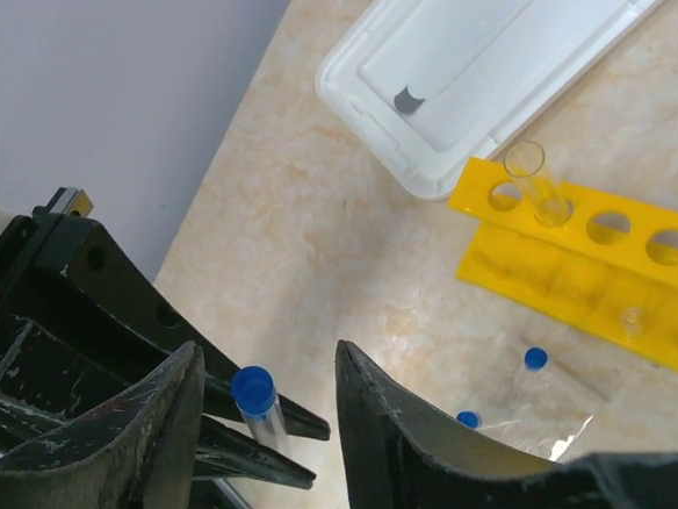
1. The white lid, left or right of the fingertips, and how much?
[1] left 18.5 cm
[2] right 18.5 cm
[2]
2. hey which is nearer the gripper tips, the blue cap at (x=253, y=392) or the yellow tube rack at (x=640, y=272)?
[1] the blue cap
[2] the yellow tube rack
[1]
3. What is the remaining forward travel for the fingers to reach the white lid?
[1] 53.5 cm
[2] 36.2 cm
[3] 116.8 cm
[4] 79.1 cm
[2]
